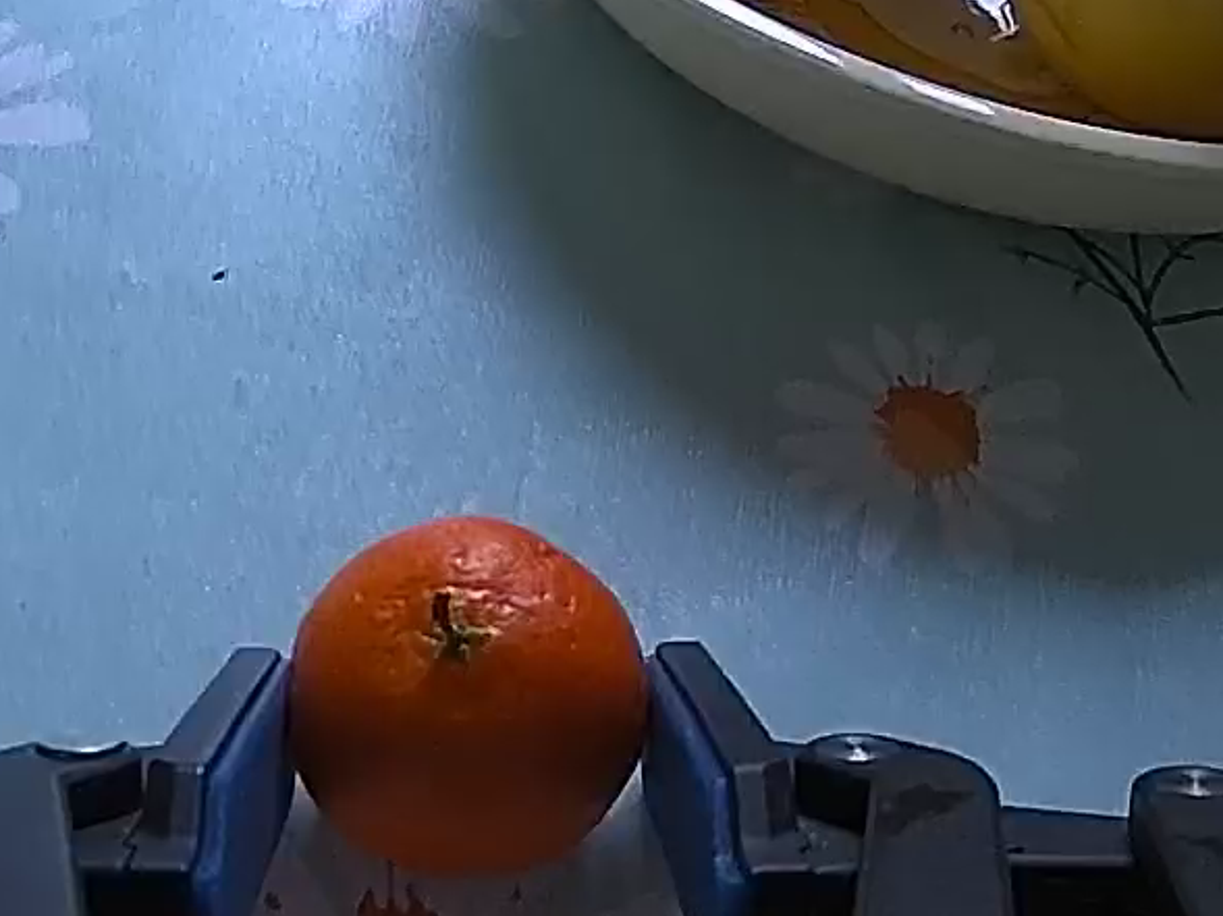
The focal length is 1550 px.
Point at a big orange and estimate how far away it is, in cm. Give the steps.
Position in the image: (468, 682)
Edge pixels: (467, 518), (467, 873)
Size in the image = 873 - 518 = 355 px
Real size ≈ 3.4 cm
Distance from the camera = focal length × real size / size in the image = 1550 × 3.4 / 355 = 14.8 cm
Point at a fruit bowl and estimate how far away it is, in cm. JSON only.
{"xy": [906, 102], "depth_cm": 19.3}
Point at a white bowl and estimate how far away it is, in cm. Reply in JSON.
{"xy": [997, 158], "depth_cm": 19.8}
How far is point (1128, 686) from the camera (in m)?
0.18
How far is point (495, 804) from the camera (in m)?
0.14
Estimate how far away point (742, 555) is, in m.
0.19
